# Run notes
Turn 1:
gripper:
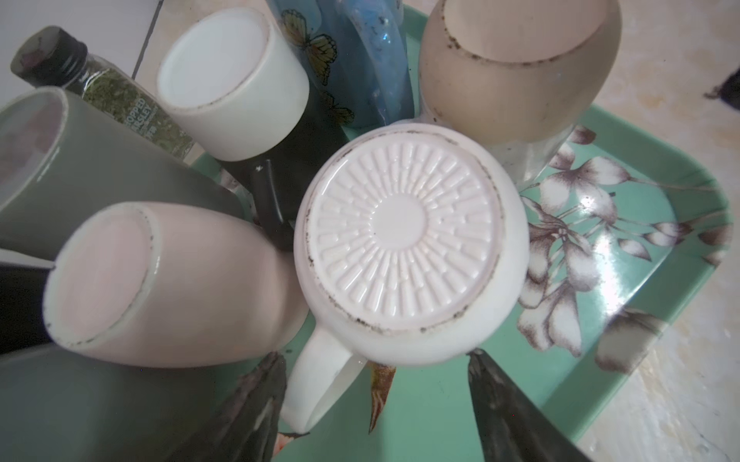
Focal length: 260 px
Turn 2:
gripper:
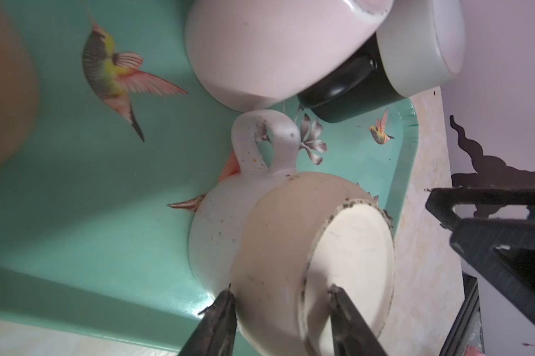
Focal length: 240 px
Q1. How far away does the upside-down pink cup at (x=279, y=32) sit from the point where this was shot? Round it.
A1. Approximately 10cm.

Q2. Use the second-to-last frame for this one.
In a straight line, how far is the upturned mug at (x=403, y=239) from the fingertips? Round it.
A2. Approximately 5cm.

